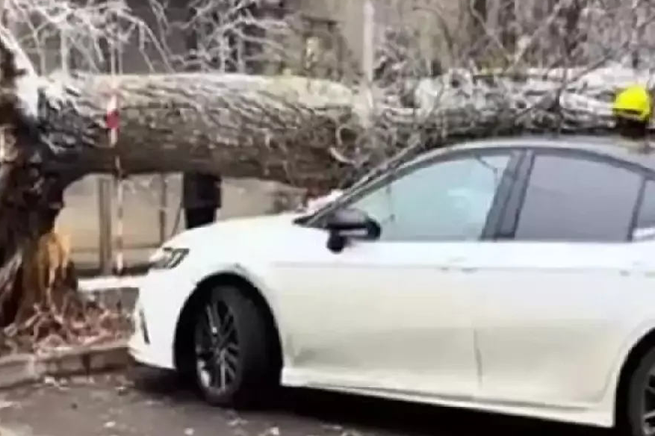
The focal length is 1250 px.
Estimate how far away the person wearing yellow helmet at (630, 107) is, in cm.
713.7
